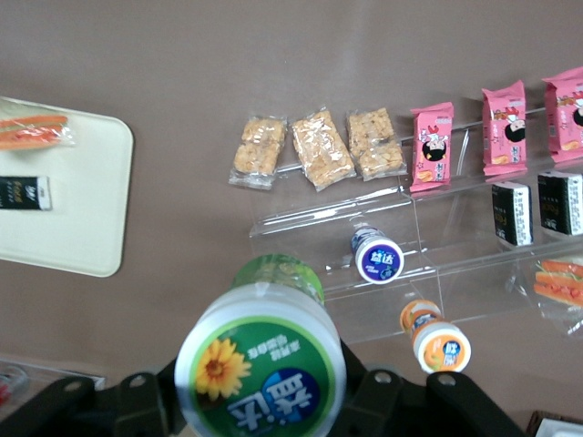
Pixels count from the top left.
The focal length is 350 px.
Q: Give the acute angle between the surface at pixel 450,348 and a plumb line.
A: 83 deg.
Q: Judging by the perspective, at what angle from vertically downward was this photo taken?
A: 9 deg.
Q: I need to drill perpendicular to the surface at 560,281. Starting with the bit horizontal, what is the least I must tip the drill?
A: 25 deg.
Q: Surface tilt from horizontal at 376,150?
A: 37 deg.
